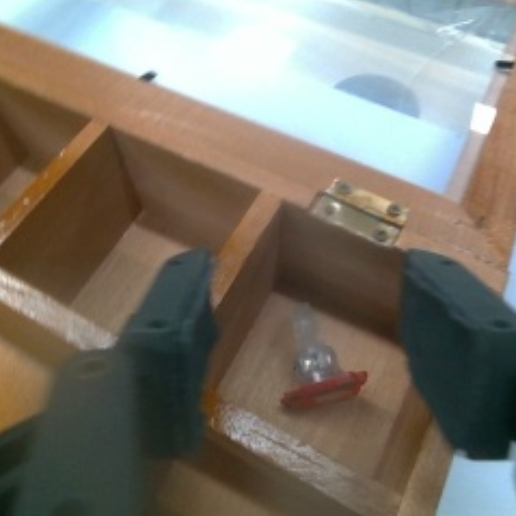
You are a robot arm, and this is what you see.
> In comparison to the wooden box at pixel column 18, row 175, how is the brass hinge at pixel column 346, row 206 placed relative to the camera: closer or farther?
(A) closer
(B) farther
A
> When the wooden box at pixel column 18, row 175 is moved to the brass hinge, does it go right or left in the photo?
(A) right
(B) left
A
